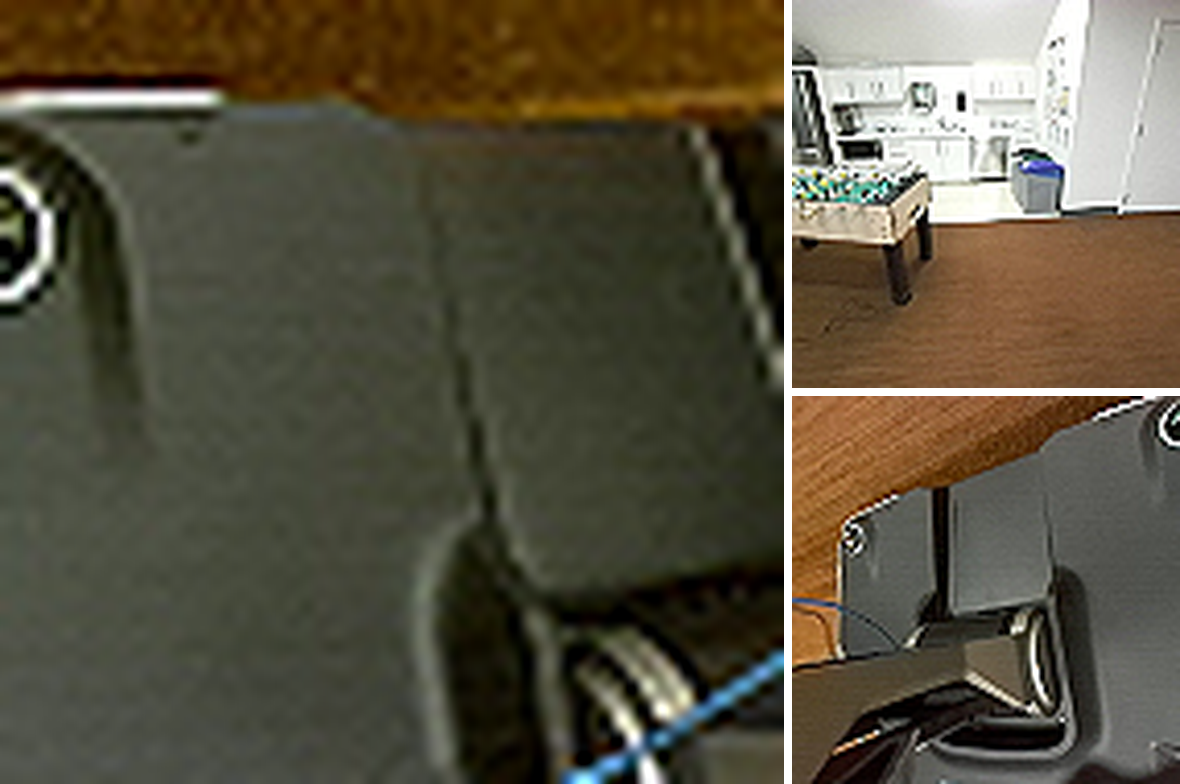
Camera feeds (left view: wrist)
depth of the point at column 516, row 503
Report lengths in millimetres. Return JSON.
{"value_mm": 522}
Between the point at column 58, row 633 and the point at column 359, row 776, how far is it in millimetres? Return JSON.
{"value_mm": 116}
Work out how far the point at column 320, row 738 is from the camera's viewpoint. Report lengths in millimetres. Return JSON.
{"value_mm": 451}
